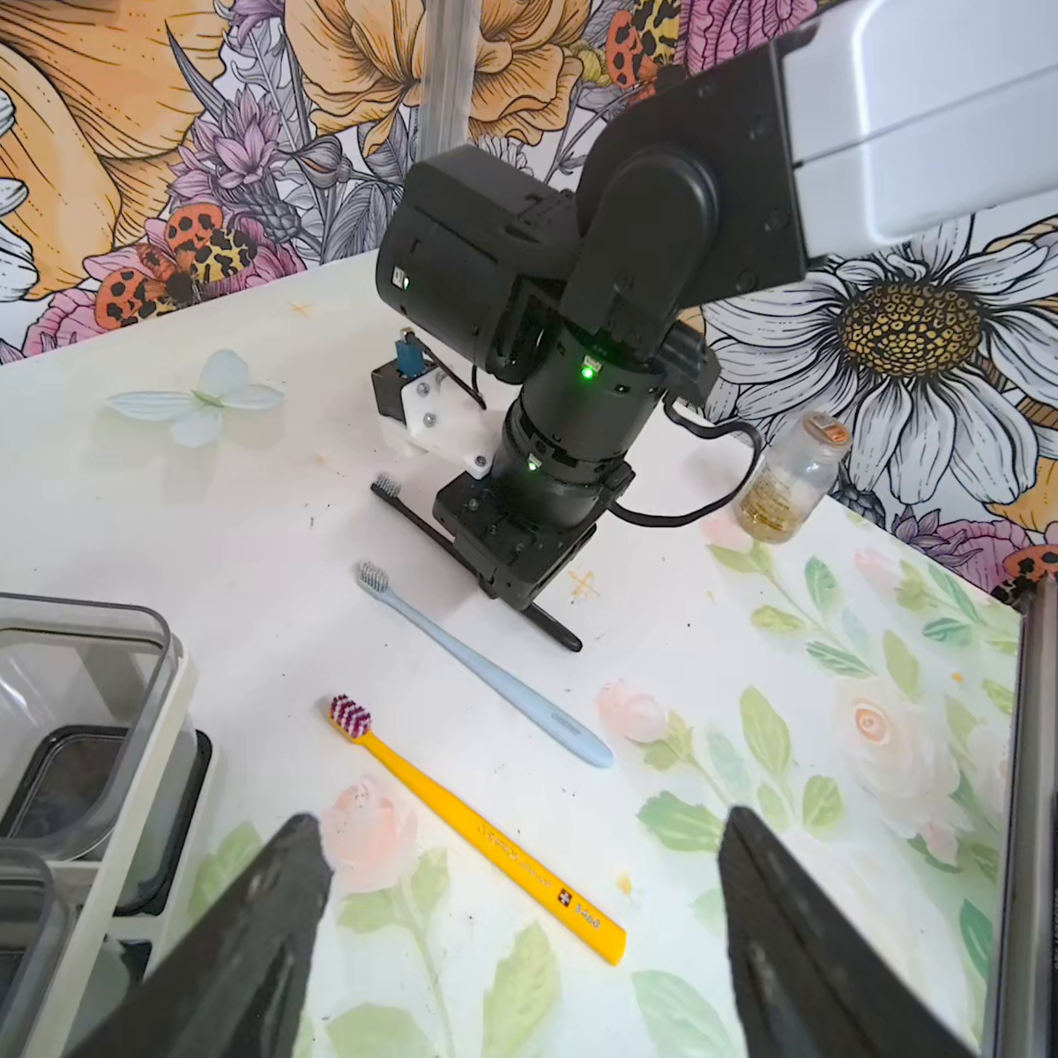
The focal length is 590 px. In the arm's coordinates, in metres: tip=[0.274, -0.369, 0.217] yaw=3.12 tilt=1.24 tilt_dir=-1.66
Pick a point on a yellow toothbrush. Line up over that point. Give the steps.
Yellow toothbrush: at (594, 927)
Spot straight below the gripper: (421, 1013)
Error right in the image ~ 0.075 m
Error up in the image ~ 0.030 m
Image right, in the arm's axes = (cos(yaw), sin(yaw)) = (cos(3.12), sin(3.12)) = (-1.000, 0.022)
Image up, in the arm's axes = (-sin(yaw), cos(yaw)) = (-0.022, -1.000)
Move = error right * image right + error up * image up = 0.075 * (-1.000, 0.022) + 0.030 * (-0.022, -1.000) = (-0.076, -0.028) m
Target = tip + move = (0.274, -0.369) + (-0.076, -0.028) = (0.198, -0.397) m
Length of the move = sqrt((-0.076)**2 + (-0.028)**2) = 0.081 m
Lined up to begin with (within 0.02 m)? 0.081 >= 0.02, so no
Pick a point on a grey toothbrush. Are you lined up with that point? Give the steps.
Grey toothbrush: at (565, 729)
Spot straight below the gripper: (421, 1013)
Error right in the image ~ 0.065 m
Error up in the image ~ 0.119 m
Image right, in the arm's axes = (cos(yaw), sin(yaw)) = (cos(3.12), sin(3.12)) = (-1.000, 0.022)
Image up, in the arm's axes = (-sin(yaw), cos(yaw)) = (-0.022, -1.000)
Move = error right * image right + error up * image up = 0.065 * (-1.000, 0.022) + 0.119 * (-0.022, -1.000) = (-0.068, -0.118) m
Target = tip + move = (0.274, -0.369) + (-0.068, -0.118) = (0.206, -0.487) m
Length of the move = sqrt((-0.068)**2 + (-0.118)**2) = 0.136 m
Lined up (within 0.02 m)? 0.136 >= 0.02, so no
